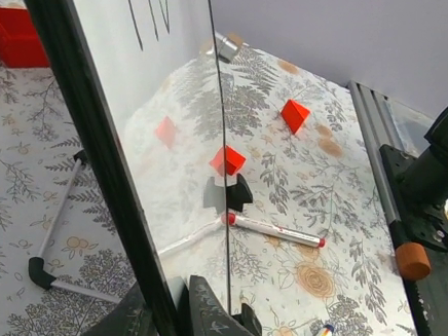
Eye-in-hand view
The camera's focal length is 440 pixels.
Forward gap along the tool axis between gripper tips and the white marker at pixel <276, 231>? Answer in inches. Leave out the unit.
7.7
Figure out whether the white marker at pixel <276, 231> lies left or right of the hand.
right
